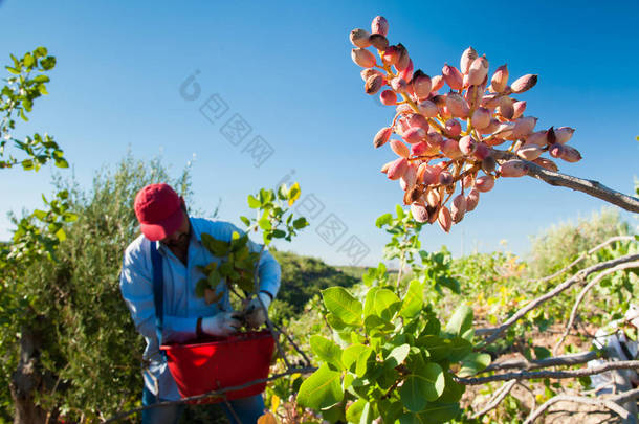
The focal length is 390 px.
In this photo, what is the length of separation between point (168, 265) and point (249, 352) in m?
0.93

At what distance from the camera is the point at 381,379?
2.26 ft

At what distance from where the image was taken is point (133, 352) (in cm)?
341

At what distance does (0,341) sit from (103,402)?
3.44ft

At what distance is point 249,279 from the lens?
6.25 feet

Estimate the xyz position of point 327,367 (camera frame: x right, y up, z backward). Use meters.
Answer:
(0.01, -0.29, -0.72)

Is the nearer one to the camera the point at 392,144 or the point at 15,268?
the point at 392,144

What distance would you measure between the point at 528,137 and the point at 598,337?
1313 millimetres

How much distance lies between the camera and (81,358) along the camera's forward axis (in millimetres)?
3447

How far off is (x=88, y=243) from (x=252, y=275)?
110 inches

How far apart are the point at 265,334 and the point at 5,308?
2167mm

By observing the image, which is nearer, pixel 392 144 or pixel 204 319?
pixel 392 144

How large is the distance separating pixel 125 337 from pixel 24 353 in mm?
934

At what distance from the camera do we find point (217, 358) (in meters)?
1.48

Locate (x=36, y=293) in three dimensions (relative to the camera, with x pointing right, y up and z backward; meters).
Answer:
(-2.65, -0.76, -3.63)

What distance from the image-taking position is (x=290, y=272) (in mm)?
8688

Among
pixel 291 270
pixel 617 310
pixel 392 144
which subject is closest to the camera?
pixel 392 144

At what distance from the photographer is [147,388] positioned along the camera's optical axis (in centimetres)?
224

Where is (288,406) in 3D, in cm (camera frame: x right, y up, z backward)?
(-11, -70, -139)

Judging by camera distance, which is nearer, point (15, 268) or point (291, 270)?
point (15, 268)

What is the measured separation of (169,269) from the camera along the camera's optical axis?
2215 mm

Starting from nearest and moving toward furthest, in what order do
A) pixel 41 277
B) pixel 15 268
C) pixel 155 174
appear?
1. pixel 15 268
2. pixel 41 277
3. pixel 155 174

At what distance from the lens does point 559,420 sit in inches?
72.5
